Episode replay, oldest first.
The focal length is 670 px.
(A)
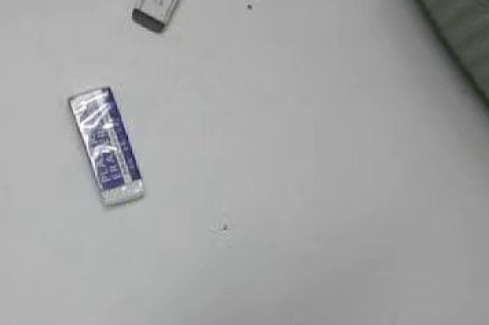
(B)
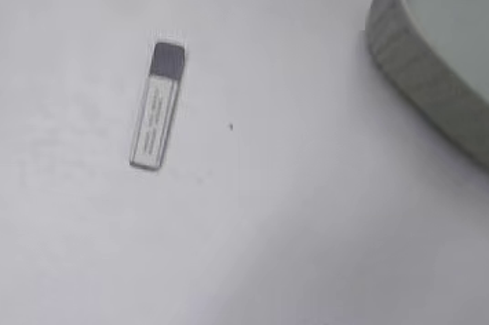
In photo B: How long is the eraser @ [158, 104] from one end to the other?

Around 6 centimeters, longest side.

